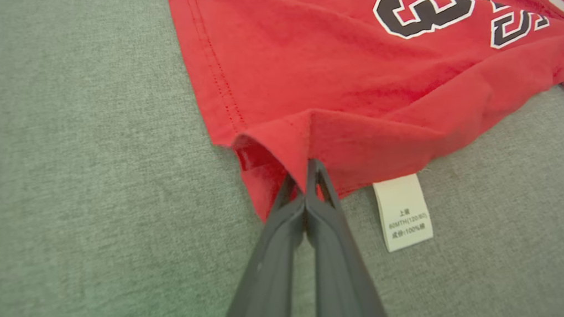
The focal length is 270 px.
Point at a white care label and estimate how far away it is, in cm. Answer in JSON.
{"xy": [403, 212], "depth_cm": 12.1}
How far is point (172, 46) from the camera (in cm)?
15.7
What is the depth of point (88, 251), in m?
0.099
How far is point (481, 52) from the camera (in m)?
0.190
